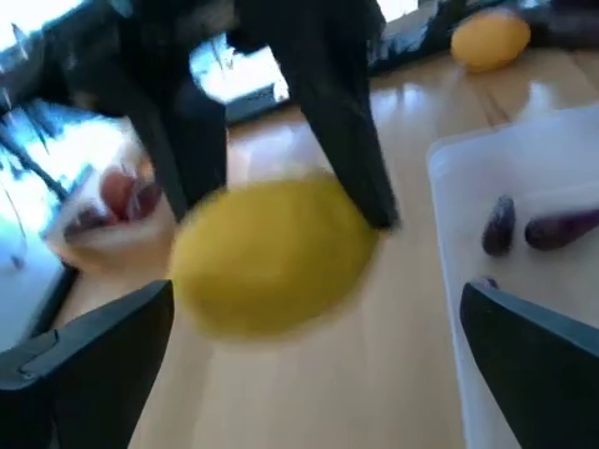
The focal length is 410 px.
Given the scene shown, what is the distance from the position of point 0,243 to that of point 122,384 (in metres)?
3.583

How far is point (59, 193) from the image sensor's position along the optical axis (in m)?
2.963

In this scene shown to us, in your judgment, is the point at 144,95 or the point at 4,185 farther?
the point at 4,185

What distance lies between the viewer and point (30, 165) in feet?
9.006

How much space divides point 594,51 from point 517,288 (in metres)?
0.287

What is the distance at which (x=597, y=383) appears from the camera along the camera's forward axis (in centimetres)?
6.6

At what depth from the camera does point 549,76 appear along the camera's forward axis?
0.414 meters

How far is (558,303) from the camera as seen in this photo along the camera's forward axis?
0.268 metres

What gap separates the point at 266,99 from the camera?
24.19 inches

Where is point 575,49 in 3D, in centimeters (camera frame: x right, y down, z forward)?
(28.3, -18.0, 42.2)

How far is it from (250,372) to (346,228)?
0.250 m

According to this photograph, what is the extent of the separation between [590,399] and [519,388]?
18 millimetres

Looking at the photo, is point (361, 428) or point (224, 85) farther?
point (224, 85)

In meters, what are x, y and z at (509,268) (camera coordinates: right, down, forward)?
(0.152, 0.032, 0.297)

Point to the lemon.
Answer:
(275,253)

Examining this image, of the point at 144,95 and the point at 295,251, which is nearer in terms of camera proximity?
the point at 295,251

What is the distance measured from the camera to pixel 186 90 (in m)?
0.155

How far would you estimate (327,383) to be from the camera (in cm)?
29.6
